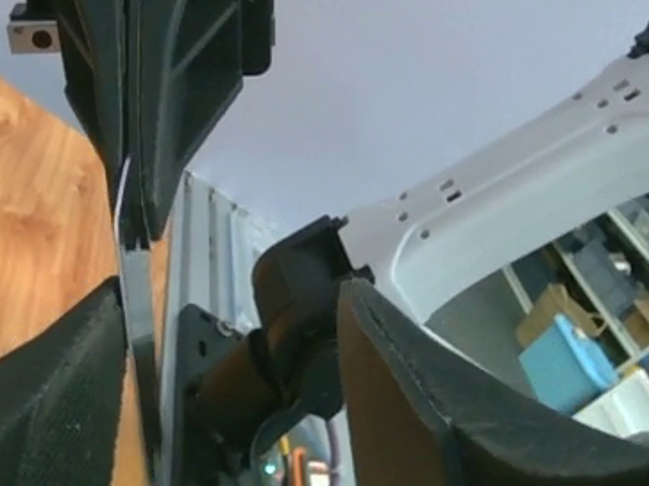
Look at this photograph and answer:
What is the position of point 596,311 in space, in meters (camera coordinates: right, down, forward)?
(1.458, 0.365, 4.385)

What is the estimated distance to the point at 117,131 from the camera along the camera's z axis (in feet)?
0.538

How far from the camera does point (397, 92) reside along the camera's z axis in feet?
2.409

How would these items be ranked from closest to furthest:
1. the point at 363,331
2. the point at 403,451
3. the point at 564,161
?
1. the point at 403,451
2. the point at 363,331
3. the point at 564,161

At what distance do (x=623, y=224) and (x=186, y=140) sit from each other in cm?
476.2

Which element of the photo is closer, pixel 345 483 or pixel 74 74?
pixel 74 74

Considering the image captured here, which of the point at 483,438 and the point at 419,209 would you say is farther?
the point at 419,209

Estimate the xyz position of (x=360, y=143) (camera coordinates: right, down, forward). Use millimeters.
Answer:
(33, -98, 761)

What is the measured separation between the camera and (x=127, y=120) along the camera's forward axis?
16.6 centimetres

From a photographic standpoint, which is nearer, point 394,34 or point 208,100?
point 208,100

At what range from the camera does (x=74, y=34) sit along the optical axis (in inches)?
7.68

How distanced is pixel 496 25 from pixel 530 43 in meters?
0.038

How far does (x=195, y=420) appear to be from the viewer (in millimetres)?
477

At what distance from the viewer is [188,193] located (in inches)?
28.33

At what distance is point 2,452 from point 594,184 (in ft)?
1.269

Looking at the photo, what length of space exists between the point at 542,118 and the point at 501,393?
36.8 cm

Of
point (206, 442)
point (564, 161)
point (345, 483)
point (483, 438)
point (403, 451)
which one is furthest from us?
point (345, 483)

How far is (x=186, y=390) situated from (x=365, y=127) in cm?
35.3

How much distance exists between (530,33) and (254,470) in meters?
0.464

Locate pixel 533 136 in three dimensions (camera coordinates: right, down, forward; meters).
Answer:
(0.112, -0.058, 0.430)

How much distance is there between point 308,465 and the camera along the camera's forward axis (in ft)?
1.796

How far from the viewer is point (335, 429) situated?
597 millimetres

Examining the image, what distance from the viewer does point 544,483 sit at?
0.054 meters
